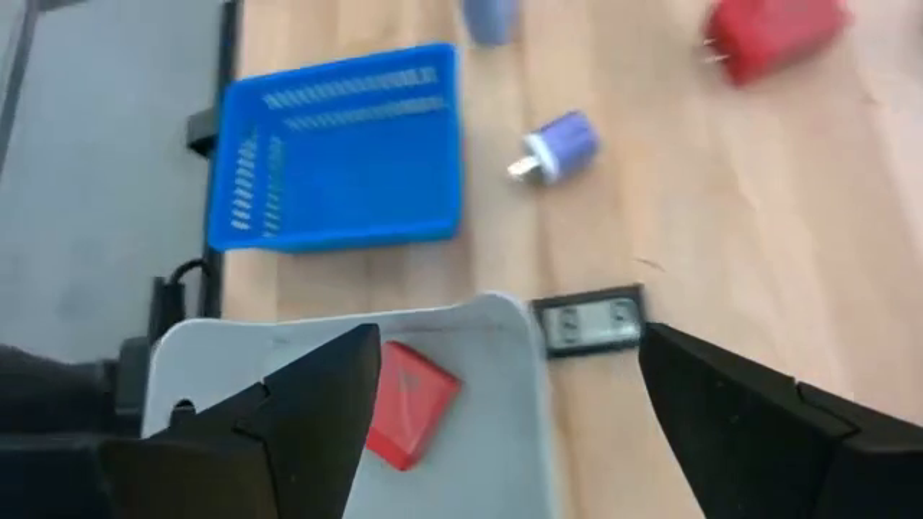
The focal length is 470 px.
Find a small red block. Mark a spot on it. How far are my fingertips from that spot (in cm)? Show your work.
Where the fingertips would meet: at (508, 340), depth ≈ 10.9 cm
Small red block: at (418, 388), depth ≈ 25.1 cm
Forward = object depth - fingertip depth = 25.1 - 10.9 = 14.2 cm
Right of the fingertips ≈ -3.5 cm
Down from the fingertips ≈ 5.0 cm
Straight-line distance = sqrt(forward^2 + right^2 + down^2) = sqrt(14.2^2 + (-3.5)^2 + 5.0^2) = 15.5 cm
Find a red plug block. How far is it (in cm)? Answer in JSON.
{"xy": [765, 33], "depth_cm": 25.4}
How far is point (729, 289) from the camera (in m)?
0.255
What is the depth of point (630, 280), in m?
0.268
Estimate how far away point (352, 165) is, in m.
0.321
